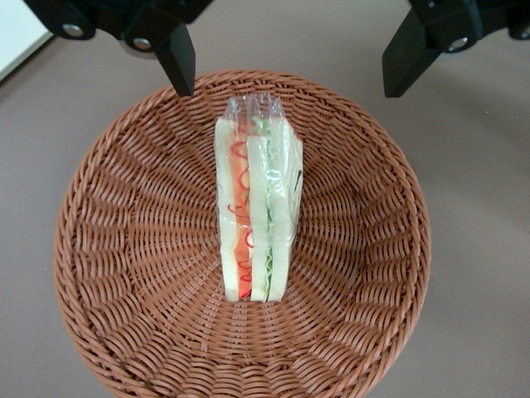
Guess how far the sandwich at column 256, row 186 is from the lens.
0.209 m
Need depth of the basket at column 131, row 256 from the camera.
0.284 m
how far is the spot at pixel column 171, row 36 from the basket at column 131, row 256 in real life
0.221 m
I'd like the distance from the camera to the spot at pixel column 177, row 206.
0.300 m
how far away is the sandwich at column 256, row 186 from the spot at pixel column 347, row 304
0.143 m
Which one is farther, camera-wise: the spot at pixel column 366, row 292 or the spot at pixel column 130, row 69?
the spot at pixel column 130, row 69
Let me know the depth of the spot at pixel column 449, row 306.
0.286 m
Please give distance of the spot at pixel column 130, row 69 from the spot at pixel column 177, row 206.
0.179 m
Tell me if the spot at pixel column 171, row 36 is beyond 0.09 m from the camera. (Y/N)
Y
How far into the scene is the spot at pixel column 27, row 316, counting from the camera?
0.274 m
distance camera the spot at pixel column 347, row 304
0.275 m
